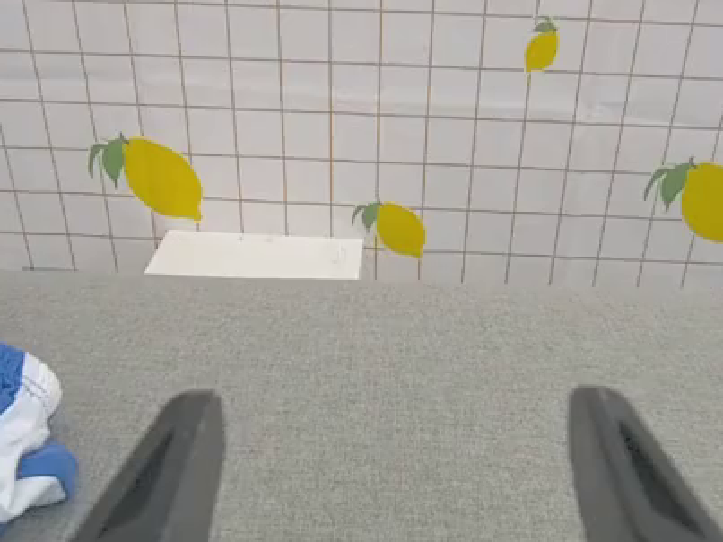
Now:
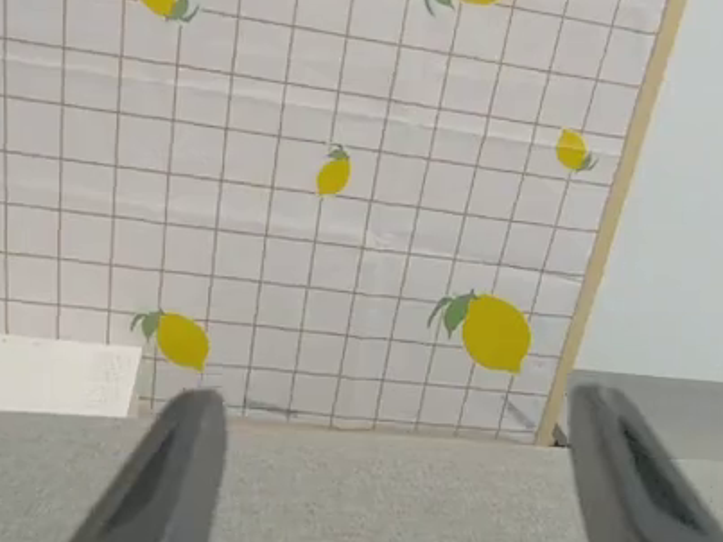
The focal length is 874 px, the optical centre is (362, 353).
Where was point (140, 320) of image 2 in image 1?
[361, 212]
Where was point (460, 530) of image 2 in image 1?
[693, 360]
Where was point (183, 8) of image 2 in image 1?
out of view
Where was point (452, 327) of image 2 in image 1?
[670, 199]
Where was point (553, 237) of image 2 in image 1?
out of view
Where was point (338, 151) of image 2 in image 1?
[545, 24]
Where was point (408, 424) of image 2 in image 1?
[625, 301]
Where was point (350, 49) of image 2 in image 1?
out of view
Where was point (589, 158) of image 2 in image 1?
out of view
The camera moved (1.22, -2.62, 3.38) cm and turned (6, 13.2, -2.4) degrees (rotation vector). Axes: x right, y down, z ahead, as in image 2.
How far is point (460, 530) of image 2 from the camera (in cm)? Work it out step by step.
In image 1: (693, 360)
Lens distortion: small
Without the rotation = (693, 360) rotated by (-6, -13.2, 2.4) degrees = (477, 458)
Disparity in y = 458 - 530 = -72 px
Pixels from centre = 458 - 353 = 105 px
Depth = (focal length * move down - pixels from centre * move ahead) / disparity = (874 * (-2.62) - 105 * 3.38) / (-72) = (-2289.88 - 354.9) / (-72) = -2644.78 / (-72) = 36.7 cm
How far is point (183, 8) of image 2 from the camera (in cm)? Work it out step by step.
In image 1: out of view, so can't triangulate
Depth: about 76.9 cm
